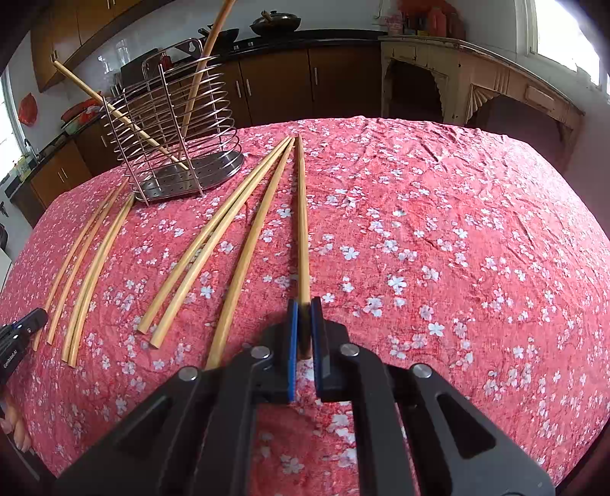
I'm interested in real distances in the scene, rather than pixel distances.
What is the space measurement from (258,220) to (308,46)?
124.1 centimetres

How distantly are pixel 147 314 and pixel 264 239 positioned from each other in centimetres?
9.9

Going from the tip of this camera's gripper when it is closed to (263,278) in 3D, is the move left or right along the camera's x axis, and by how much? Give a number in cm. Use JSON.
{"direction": "left", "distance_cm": 2.7}

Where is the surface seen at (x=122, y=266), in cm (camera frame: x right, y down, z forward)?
(-16.2, 1.6, 16.2)

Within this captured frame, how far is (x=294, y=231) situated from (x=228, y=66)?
4.232ft

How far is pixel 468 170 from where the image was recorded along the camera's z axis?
8.36 inches

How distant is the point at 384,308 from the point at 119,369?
0.577 feet

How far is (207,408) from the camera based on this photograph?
56 millimetres

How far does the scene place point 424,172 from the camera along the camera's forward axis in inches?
8.19

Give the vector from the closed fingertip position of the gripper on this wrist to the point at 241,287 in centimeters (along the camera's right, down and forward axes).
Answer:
(-4.0, -1.2, 1.1)

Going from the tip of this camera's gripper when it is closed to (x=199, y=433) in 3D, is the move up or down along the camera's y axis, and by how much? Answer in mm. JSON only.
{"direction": "down", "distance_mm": 16}

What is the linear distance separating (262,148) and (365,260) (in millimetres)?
196

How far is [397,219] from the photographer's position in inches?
6.56

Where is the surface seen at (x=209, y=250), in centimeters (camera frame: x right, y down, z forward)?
(-6.8, 0.1, 15.9)

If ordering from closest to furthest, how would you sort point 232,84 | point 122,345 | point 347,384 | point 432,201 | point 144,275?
point 347,384, point 122,345, point 144,275, point 432,201, point 232,84

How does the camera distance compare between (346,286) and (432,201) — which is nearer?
(346,286)

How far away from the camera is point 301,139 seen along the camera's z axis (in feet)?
0.87

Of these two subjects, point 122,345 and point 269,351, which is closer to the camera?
point 269,351

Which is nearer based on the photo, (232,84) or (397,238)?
(397,238)

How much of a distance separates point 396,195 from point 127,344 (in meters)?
0.24

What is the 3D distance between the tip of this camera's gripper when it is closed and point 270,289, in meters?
0.03

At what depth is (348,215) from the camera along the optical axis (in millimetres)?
174

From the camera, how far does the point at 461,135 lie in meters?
0.28

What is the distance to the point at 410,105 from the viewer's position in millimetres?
875

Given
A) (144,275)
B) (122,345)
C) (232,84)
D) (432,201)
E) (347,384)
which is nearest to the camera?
(347,384)

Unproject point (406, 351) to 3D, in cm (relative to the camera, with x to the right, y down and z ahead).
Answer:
(5.3, 5.3, 10.5)

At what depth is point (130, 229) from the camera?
195 mm
